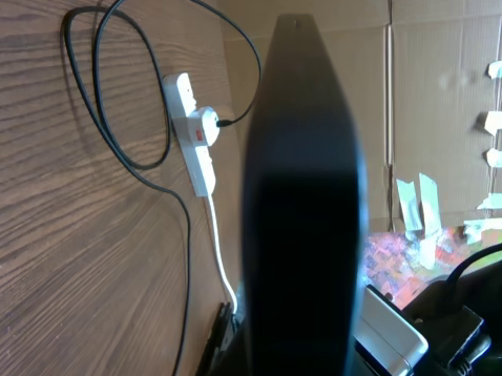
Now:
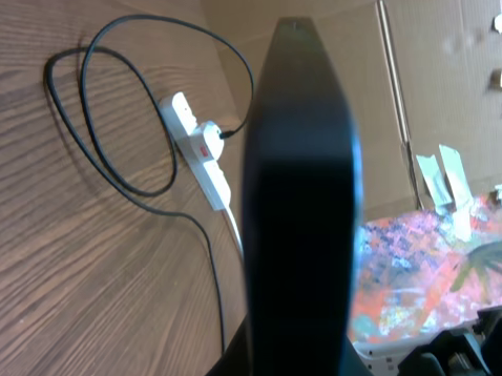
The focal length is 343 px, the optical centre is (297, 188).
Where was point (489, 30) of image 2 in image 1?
[483, 75]
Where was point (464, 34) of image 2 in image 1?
[460, 73]
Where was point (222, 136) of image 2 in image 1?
[218, 124]
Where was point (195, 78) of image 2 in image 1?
[200, 62]
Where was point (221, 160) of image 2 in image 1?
[212, 147]
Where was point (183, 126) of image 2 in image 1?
[183, 106]
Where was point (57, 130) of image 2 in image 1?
[65, 83]
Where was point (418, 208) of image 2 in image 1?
[390, 230]
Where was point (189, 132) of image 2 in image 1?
[187, 114]
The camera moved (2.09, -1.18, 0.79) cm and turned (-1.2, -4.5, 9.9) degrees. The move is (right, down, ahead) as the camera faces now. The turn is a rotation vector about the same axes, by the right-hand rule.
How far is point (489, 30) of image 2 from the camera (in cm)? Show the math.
In image 1: (483, 75)
Lens distortion: small
Corrected for the turn = (483, 75) rotated by (1.2, 4.5, -9.9) degrees = (497, 27)
Parallax in x = 497 - 489 = 8 px, too small to triangulate
Estimated depth ~ 88.4 cm
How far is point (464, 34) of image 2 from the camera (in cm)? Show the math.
In image 1: (460, 73)
Lens distortion: small
Corrected for the turn = (460, 73) rotated by (1.2, 4.5, -9.9) degrees = (471, 30)
Parallax in x = 471 - 464 = 7 px, too small to triangulate
Estimated depth ~ 88.7 cm
